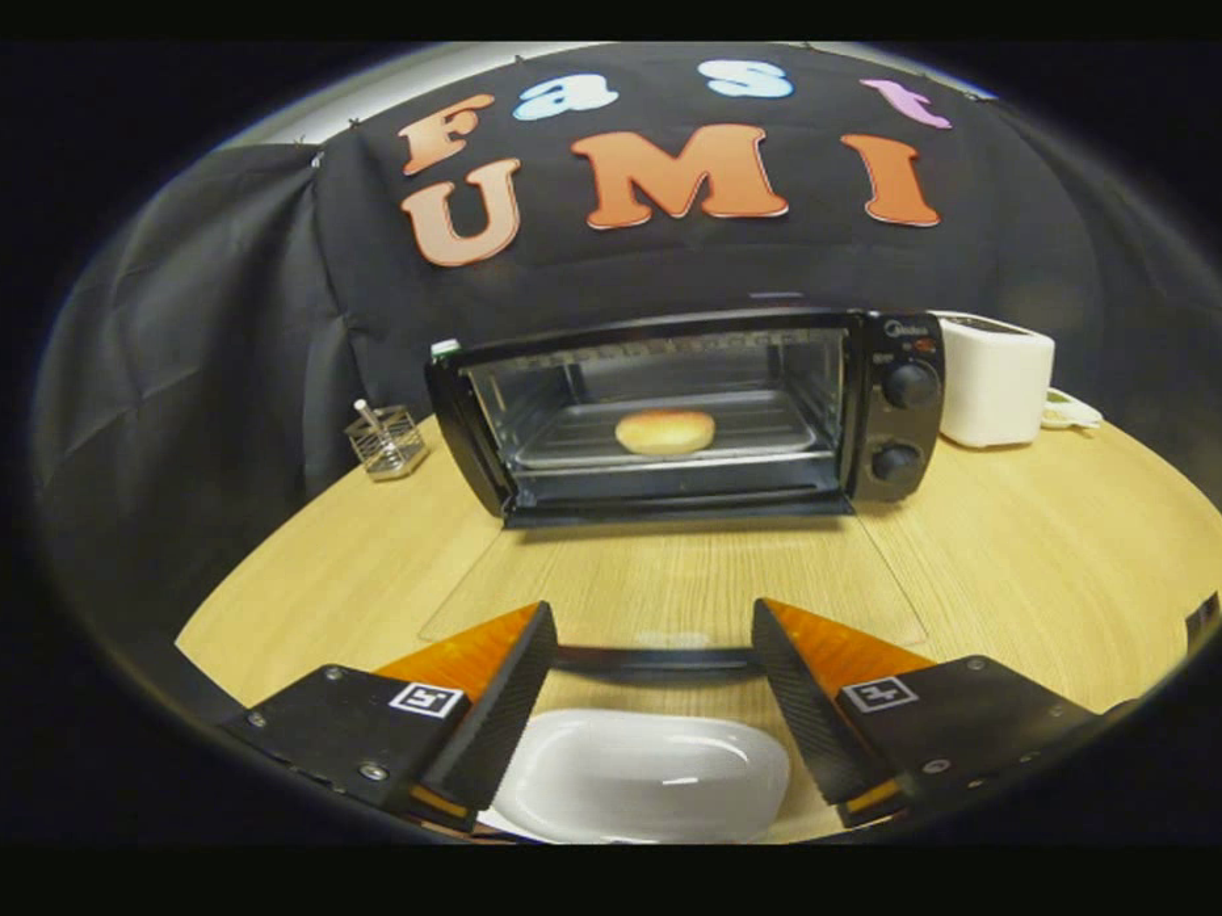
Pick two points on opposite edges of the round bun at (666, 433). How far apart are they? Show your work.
True size ≈ 7.2 cm
Edge pixels: (614, 433), (714, 433)
Size in the image = 714 - 614 = 100 px
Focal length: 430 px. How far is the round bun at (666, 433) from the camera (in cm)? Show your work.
Distance from the camera = focal length · true size / size in the image = 430 · 7.2 / 100 = 31.0 cm
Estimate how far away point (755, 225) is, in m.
0.618
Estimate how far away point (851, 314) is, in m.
0.227
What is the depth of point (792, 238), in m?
0.621
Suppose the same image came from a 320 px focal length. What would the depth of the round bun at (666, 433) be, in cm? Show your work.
Distance from the camera = focal length · true size / size in the image = 320 · 7.2 / 100 = 23.0 cm
